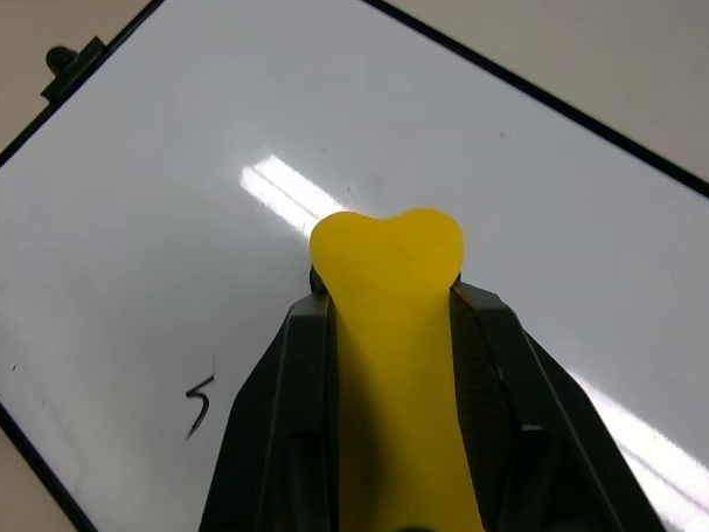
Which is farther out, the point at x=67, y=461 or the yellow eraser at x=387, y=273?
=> point at x=67, y=461
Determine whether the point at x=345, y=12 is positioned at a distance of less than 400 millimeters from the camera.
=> yes
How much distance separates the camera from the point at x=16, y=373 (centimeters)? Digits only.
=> 13.8
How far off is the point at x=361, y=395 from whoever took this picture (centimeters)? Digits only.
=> 9.2
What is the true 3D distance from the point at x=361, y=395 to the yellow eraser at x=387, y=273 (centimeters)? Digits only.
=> 2.6
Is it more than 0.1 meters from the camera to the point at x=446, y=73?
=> yes
